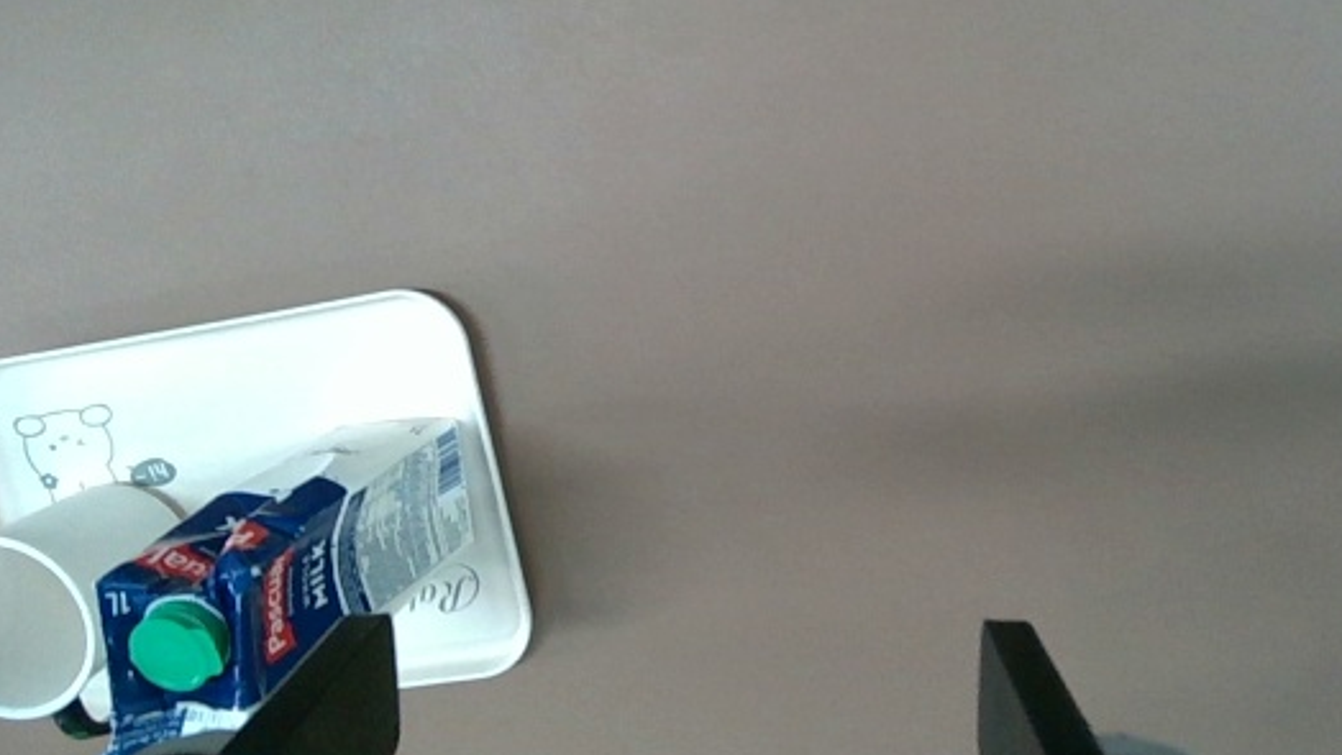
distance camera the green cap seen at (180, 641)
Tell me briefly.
Roughly 34.5 cm.
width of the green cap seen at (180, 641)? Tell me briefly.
Roughly 3.3 cm.
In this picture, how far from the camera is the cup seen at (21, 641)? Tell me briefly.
52.2 cm or so.
